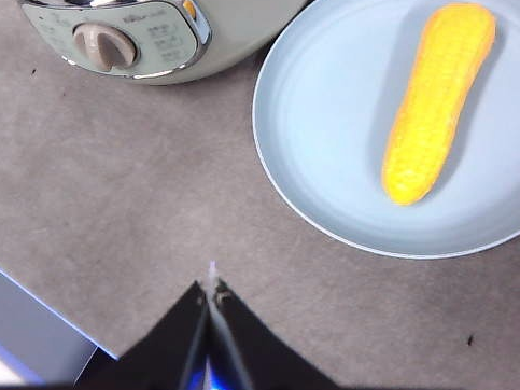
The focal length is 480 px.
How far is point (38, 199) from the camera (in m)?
0.388
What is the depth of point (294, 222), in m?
0.327
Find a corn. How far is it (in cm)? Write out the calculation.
Pixel: (458, 35)
Opposite edges: (392, 198), (471, 4)
Span in pixels = √((471 − 392)² + (198 − 4)²) = 209 px
Physical span ≈ 12.9 cm
Distance from the camera = focal length × physical span / span in pixels = 480 × 12.9 / 209 = 29.6 cm
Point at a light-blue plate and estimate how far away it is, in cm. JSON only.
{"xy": [334, 75], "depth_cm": 34.5}
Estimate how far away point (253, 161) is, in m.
0.348
